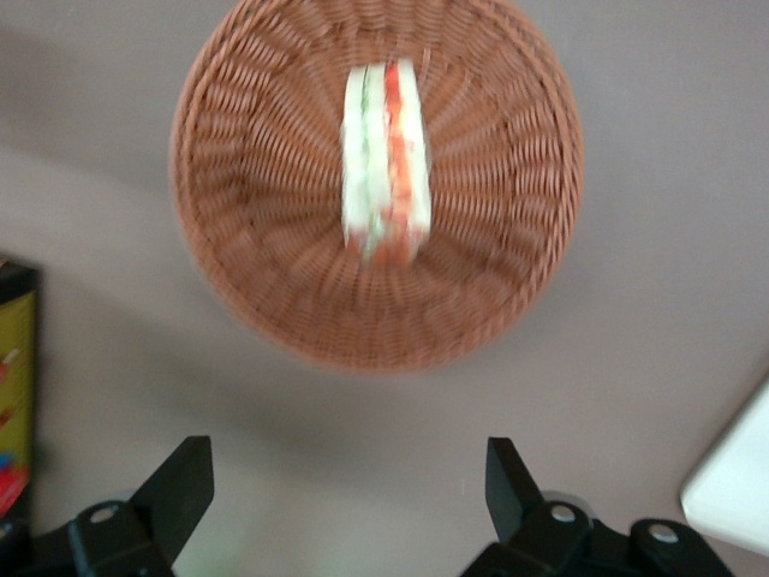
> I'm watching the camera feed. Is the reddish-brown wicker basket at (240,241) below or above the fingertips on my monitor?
The reddish-brown wicker basket at (240,241) appears above the fingertips in the picture.
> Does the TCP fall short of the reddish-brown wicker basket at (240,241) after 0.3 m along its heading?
No
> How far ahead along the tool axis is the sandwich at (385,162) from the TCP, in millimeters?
Around 134 mm to go.
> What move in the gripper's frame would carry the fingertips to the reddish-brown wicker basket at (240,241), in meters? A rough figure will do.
The gripper should go 0.11 m left, 0.06 m up and 0.23 m forward.
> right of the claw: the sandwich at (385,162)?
Yes
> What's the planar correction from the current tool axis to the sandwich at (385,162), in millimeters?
The sideways and vertical offset from the gripper's axis to the sandwich at (385,162) is 11 mm right and 110 mm up.
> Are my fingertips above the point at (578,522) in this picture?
Yes.
